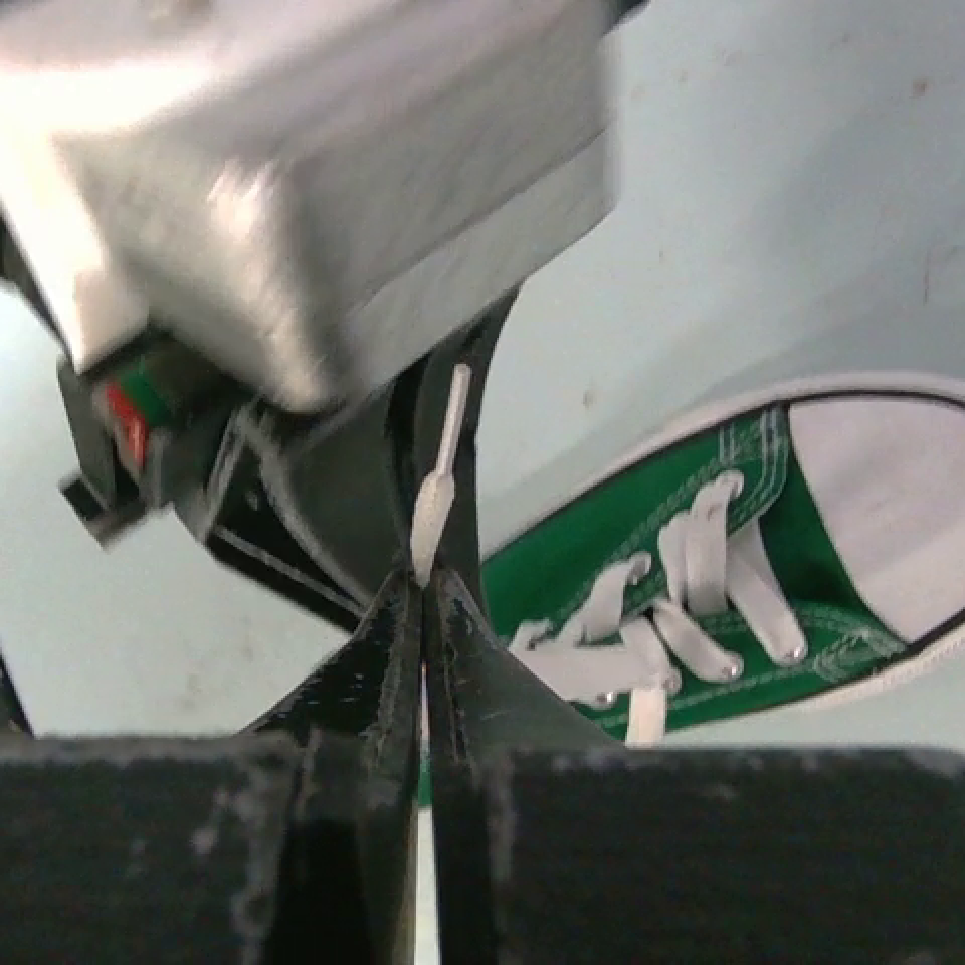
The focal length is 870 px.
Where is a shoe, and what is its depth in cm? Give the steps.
Pixel: (823, 531)
Opposite edges: (738, 399), (822, 701)
Size in pixels = √((822 − 738)² + (701 − 399)²) = 313 px
Actual size ≈ 8.9 cm
Depth = focal length × actual size ÷ size in pixels = 870 × 8.9 ÷ 313 = 24.7 cm
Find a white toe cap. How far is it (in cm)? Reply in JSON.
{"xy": [911, 463], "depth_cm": 22.4}
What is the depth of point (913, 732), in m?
0.260
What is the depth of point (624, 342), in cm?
29.8
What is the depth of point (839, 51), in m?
0.267
